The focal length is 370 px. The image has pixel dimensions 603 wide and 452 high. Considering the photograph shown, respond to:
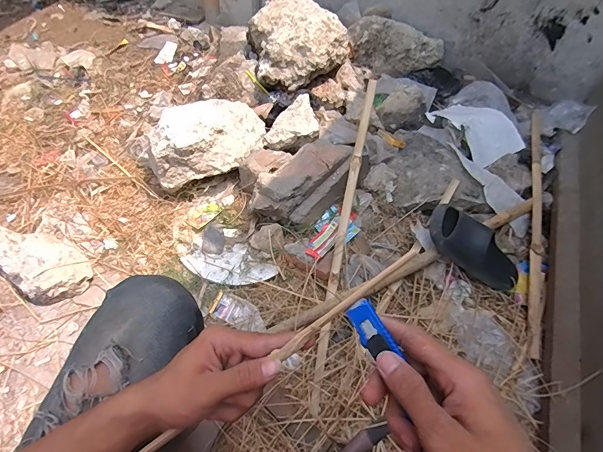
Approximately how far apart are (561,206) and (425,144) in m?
0.400

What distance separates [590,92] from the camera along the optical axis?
4.273 ft

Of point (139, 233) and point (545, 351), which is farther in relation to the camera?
point (139, 233)

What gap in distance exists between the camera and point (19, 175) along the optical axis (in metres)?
1.113

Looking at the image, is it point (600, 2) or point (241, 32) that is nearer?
point (600, 2)

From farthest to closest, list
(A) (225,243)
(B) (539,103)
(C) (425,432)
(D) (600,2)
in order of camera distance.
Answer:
(B) (539,103) → (D) (600,2) → (A) (225,243) → (C) (425,432)

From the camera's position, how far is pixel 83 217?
1056 millimetres

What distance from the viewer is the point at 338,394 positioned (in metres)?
0.795

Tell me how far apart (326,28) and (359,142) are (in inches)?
16.94

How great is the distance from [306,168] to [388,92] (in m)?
0.559

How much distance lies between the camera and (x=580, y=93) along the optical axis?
4.311 ft

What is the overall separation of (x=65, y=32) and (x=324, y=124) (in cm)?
133.8

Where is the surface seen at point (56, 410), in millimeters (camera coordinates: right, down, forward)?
(-233, 176, 329)

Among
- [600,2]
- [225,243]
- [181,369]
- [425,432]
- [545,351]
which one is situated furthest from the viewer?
[600,2]

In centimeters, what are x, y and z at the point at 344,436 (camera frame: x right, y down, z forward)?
(8.4, 42.7, 75.9)

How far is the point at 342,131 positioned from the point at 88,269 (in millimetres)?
849

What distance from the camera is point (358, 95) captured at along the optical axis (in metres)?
1.299

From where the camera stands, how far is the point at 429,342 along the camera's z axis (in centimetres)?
28.3

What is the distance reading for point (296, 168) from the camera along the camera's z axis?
101.8cm

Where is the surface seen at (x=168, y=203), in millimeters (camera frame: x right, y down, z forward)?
(-411, -69, 1093)

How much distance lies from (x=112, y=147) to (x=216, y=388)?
1.153 meters

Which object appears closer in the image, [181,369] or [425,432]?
[425,432]

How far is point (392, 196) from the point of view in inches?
43.91
